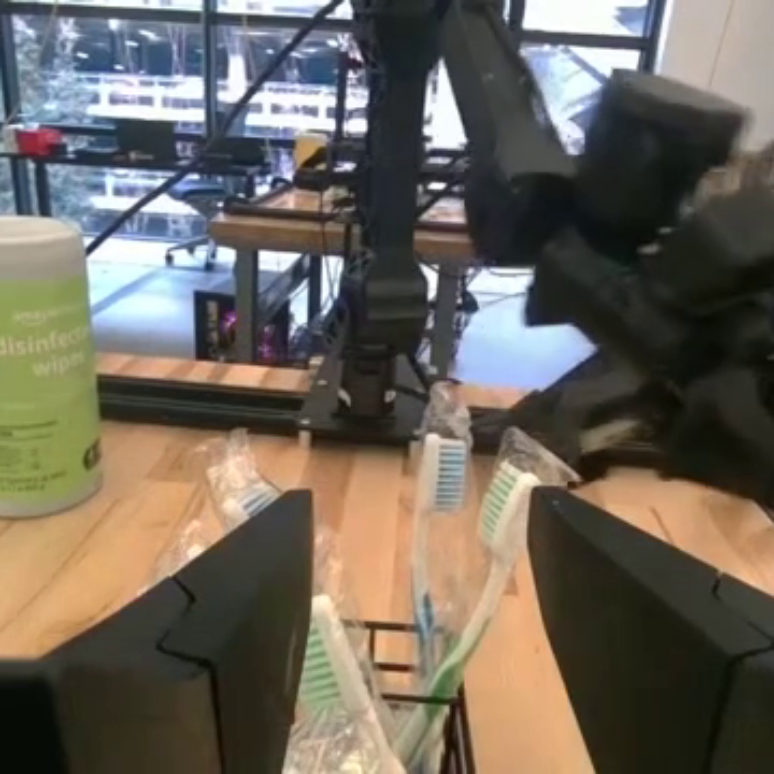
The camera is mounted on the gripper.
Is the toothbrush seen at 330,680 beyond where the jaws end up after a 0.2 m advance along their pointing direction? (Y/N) N.
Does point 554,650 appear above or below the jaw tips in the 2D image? In the 2D image, point 554,650 is below the jaw tips.
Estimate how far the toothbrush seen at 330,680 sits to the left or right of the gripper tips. Probably 23 mm left.
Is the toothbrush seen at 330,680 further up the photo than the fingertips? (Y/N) N.
